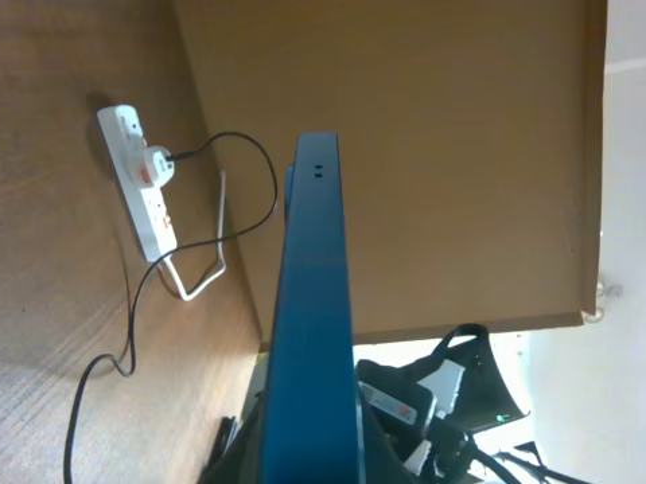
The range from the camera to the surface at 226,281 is 894 mm.
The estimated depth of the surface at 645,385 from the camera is 2945 mm.
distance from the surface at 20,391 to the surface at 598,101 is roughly 994 mm
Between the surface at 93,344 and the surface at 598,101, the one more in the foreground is the surface at 93,344.
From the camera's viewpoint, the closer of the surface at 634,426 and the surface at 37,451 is the surface at 37,451.
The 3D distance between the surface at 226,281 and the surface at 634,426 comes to 3467 mm.
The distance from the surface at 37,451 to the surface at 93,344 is 115 mm.
